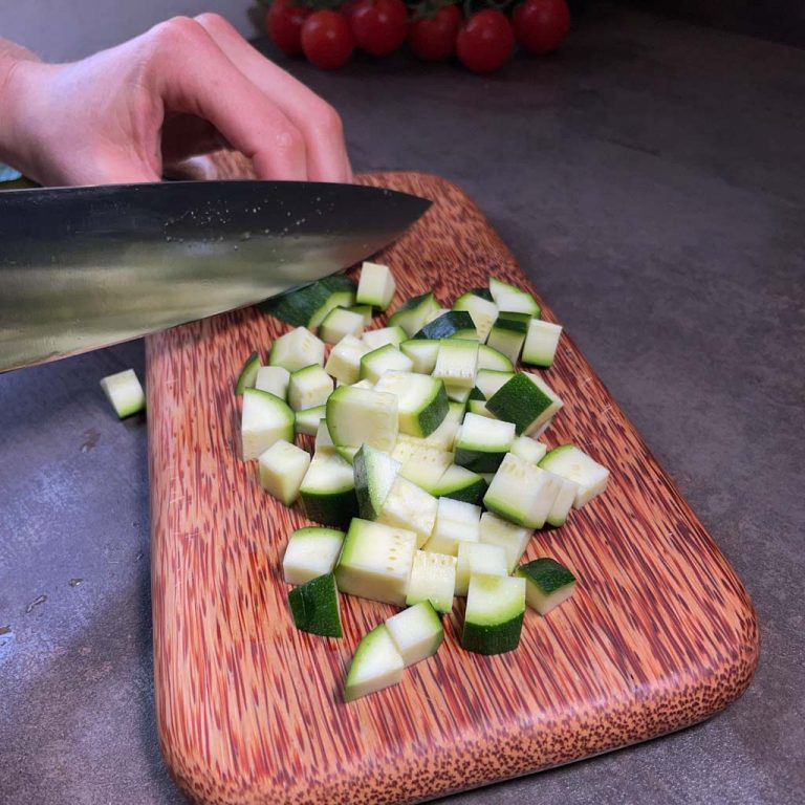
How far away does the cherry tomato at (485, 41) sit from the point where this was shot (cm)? From where the picture was taken, the cherry tomato at (485, 41) is about 65.6 centimeters away.
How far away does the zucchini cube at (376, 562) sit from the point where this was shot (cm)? From where the picture was taken, the zucchini cube at (376, 562) is about 34.5 centimeters away.
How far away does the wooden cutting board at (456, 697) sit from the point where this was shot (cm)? From where the picture was taken, the wooden cutting board at (456, 697) is about 33.6 centimeters away.
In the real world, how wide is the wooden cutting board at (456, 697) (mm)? The real-world width of the wooden cutting board at (456, 697) is close to 168 millimeters.
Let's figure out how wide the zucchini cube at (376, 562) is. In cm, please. To fit around the zucchini cube at (376, 562), the fingers should spread 2.2 centimeters.
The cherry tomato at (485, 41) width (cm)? The physical width of the cherry tomato at (485, 41) comes out to 2.9 centimeters.
